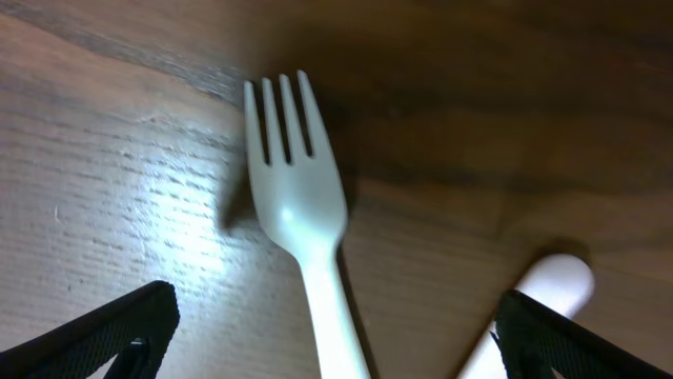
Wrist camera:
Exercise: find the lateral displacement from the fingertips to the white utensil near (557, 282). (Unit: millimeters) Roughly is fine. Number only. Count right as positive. +78
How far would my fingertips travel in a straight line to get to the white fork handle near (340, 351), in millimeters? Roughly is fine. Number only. 41
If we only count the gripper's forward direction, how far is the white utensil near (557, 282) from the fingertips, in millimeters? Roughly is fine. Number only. 22
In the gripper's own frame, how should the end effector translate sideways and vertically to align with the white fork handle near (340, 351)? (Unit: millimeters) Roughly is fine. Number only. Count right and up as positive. +3, -36
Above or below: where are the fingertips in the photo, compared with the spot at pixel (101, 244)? below
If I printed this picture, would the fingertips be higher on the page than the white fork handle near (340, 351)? yes
